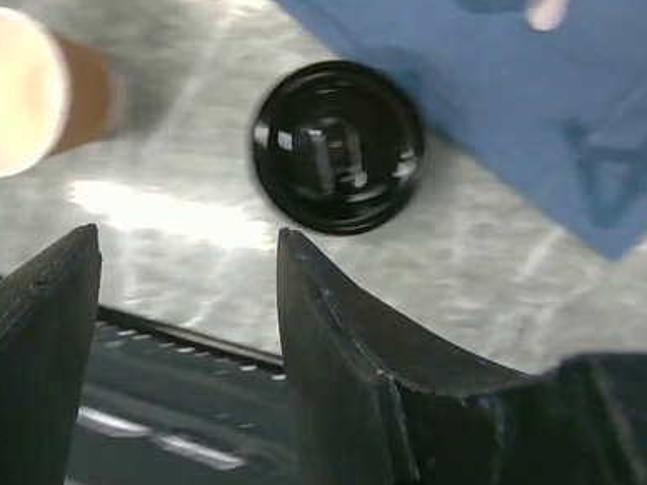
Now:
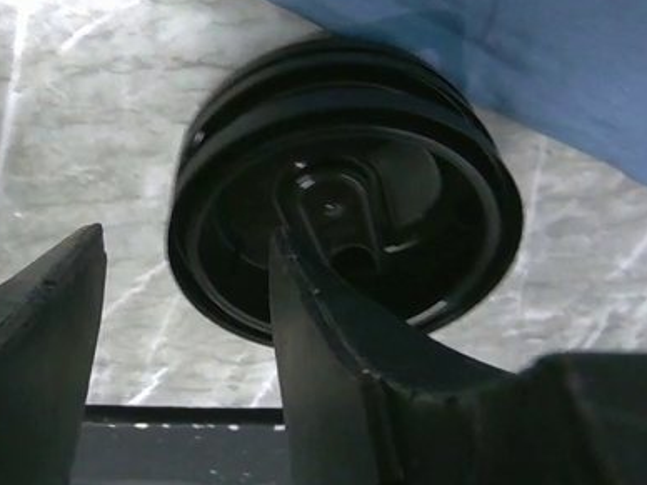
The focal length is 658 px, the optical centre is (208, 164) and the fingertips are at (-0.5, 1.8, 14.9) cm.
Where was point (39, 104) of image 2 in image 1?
[205, 89]
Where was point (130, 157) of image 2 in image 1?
[241, 129]
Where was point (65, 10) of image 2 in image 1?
[235, 42]
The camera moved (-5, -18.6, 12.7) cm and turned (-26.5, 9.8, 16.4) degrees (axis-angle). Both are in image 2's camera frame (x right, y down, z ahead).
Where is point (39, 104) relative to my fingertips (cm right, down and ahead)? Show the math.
In image 1: (205, 89)
Lens distortion: small
Without the rotation = (205, 89) rotated by (26.5, -9.8, -16.4) degrees = (4, -241)
Shift in y = -241 − 104 = -345 px
Pixels from centre = -241 − 164 = -405 px
Depth = (focal length × move down − pixels from centre × move ahead) ÷ shift = (658 × (-18.6) − (-405) × 12.7) ÷ (-345) = (-12238.8 − (-5143.5)) ÷ (-345) = -7095.3 ÷ (-345) = 20.6 cm
Right of the camera = (x − centre x) × depth ÷ focal length = (39 − 208) × 20.6 ÷ 658 = -5.3 cm
Down from the camera = (y − centre y) × depth ÷ focal length = (104 − 164) × 20.6 ÷ 658 = -1.9 cm
From the fingertips = (right, down, depth) − fingertips = (-5.3, -1.9, 20.6) − (-0.5, 1.8, 14.9) = (-4.8, -3.7, 5.7) cm
Between the fingers? no
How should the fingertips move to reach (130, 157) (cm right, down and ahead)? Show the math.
In image 1: (241, 129)
Lens distortion: small
Without the rotation = (241, 129) rotated by (26.5, -9.8, -16.4) degrees = (62, -199)
Shift in y = -199 − 157 = -356 px
Pixels from centre = -199 − 164 = -363 px
Depth = (focal length × move down − pixels from centre × move ahead) ÷ shift = (658 × (-18.6) − (-363) × 12.7) ÷ (-356) = (-12238.8 − (-4610.1)) ÷ (-356) = -7628.7 ÷ (-356) = 21.4 cm
Right of the camera = (x − centre x) × depth ÷ focal length = (130 − 208) × 21.4 ÷ 658 = -2.5 cm
Down from the camera = (y − centre y) × depth ÷ focal length = (157 − 164) × 21.4 ÷ 658 = -0.2 cm
From the fingertips = (right, down, depth) − fingertips = (-2.5, -0.2, 21.4) − (-0.5, 1.8, 14.9) = (-2.0, -2.0, 6.5) cm
Between the fingers? no
